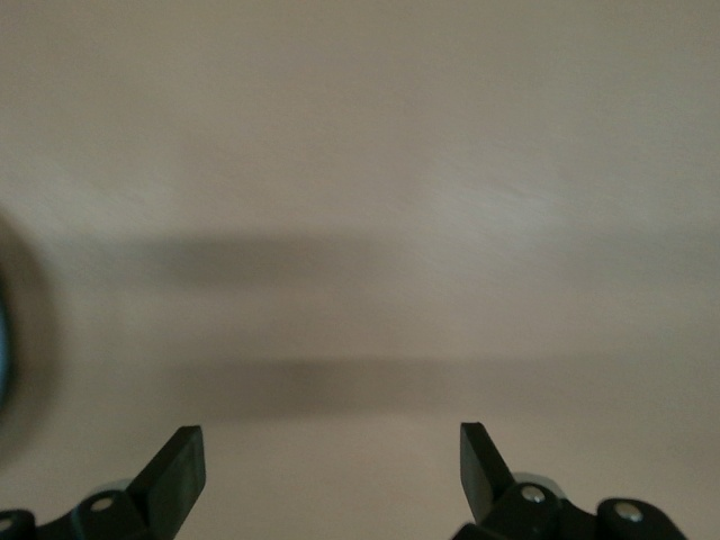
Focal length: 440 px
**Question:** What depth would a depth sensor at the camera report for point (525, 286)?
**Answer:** Point (525, 286) sits about 25.1 centimetres away.

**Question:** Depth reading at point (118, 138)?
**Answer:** 24.5 centimetres or so.

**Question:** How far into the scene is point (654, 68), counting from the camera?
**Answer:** Estimated at 24.1 centimetres.

